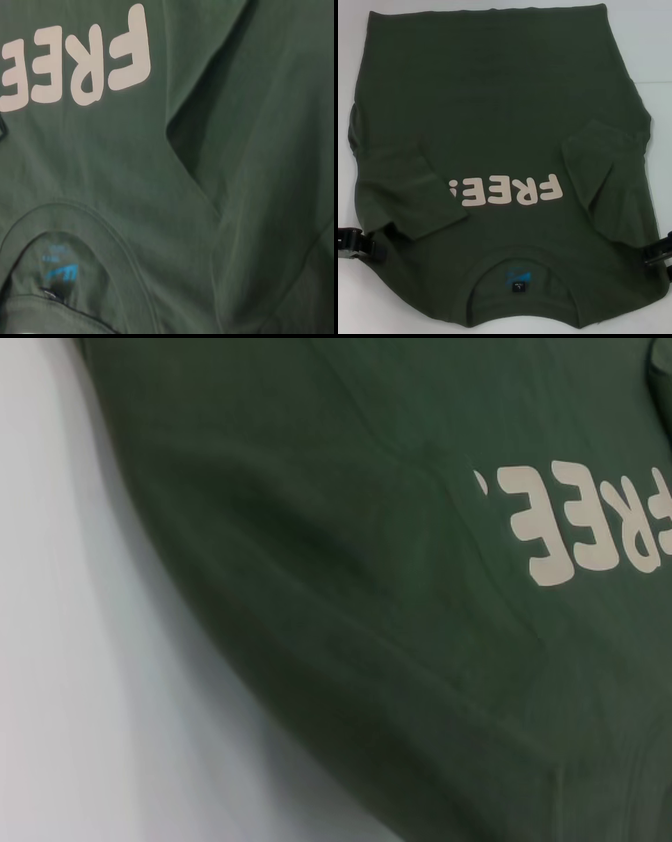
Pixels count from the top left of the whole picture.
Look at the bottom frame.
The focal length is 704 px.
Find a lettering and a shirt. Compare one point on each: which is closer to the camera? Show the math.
Lettering: at (601, 523), depth ≈ 33.2 cm
Shirt: at (349, 518), depth ≈ 22.4 cm
Comparison: 22.4 < 33.2
Answer: shirt
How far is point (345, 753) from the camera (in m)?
0.20
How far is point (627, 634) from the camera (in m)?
0.32
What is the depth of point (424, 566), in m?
0.24
